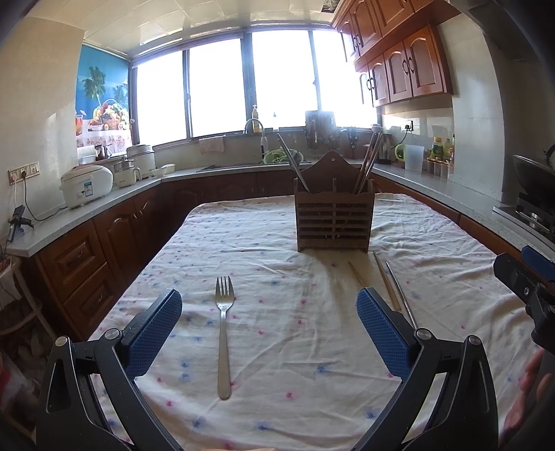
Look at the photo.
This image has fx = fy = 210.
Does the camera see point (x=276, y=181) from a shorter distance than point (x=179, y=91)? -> Yep.
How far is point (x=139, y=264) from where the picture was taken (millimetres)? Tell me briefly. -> Its depth is about 1126 mm.
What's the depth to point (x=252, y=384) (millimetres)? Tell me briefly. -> I'd say 168 mm.
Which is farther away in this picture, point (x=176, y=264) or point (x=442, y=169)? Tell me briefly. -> It's point (x=442, y=169).
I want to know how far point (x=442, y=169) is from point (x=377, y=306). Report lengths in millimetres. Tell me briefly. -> My estimate is 1249 mm.
